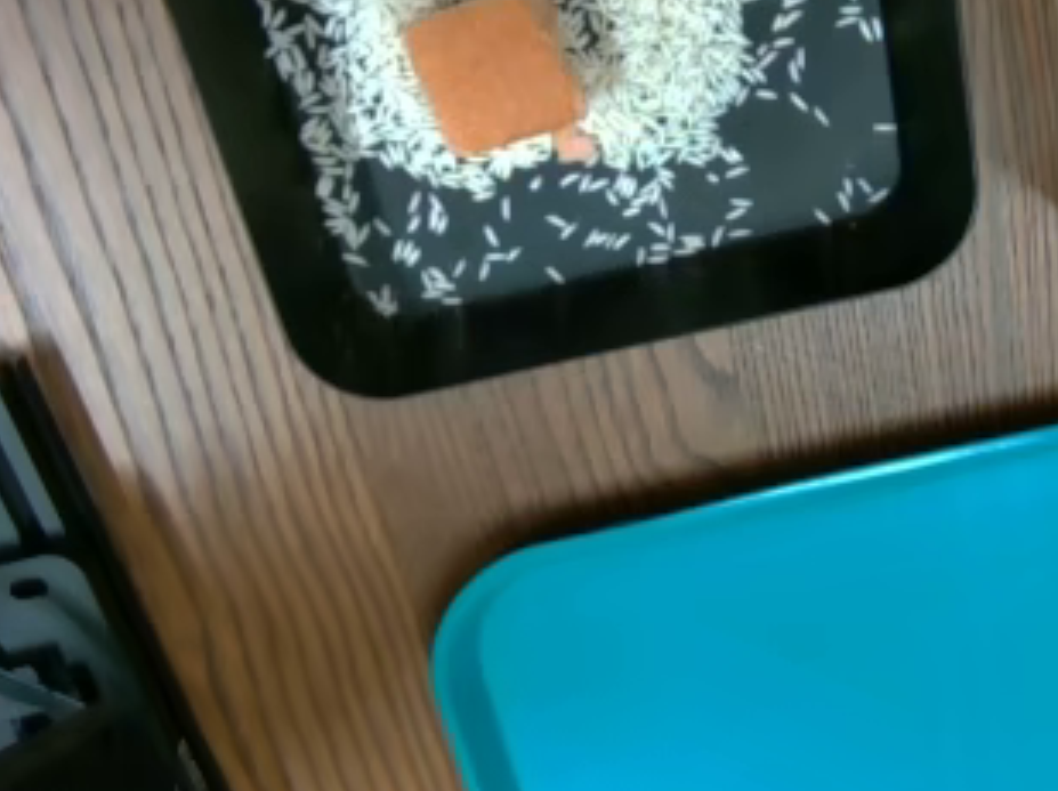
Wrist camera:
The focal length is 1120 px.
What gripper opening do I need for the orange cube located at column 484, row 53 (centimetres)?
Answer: approx. 3.6 cm
